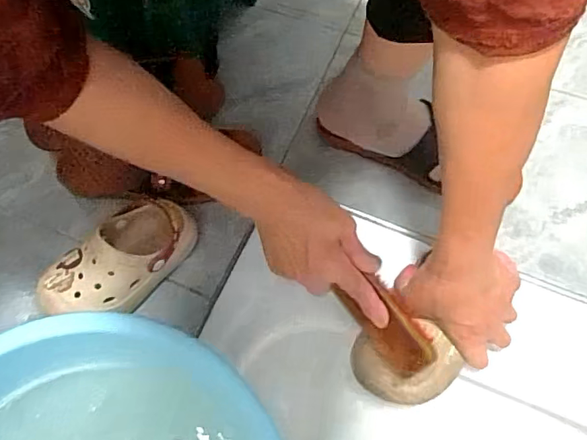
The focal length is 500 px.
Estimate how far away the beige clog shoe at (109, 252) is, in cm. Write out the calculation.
Edges: (51, 315), (182, 206)
True span across the view ≈ 17.5 cm
Span in pixels = √((182 - 51)² + (315 - 206)²) = 170 px
Distance from the camera = focal length × true span / span in pixels = 500 × 17.5 / 170 = 51.5 cm
